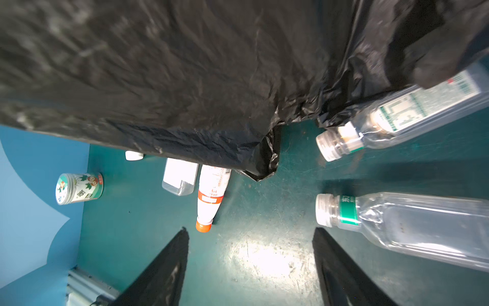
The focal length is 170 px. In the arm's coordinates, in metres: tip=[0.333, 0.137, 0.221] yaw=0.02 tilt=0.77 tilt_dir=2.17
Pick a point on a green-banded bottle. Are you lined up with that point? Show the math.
Green-banded bottle: at (412, 225)
Spot straight below the gripper: (303, 194)
Gap right in the picture ≈ 0.114 m
Gap up in the picture ≈ -0.015 m
Picture right, in the arm's axes = (cos(yaw), sin(yaw)) = (cos(0.02), sin(0.02)) = (1.000, 0.020)
Picture up, in the arm's axes = (-sin(yaw), cos(yaw)) = (-0.020, 1.000)
Move = gap right · picture right + gap up · picture up = 0.114 · (1.000, 0.020) + (-0.015) · (-0.020, 1.000) = (0.114, -0.013) m
Target = tip + move = (0.333, 0.137) + (0.114, -0.013) = (0.447, 0.124) m
Length of the move = √(0.114² + (-0.013)²) = 0.115 m
Lined up (within 0.02 m)? 0.115 ≥ 0.02, so no
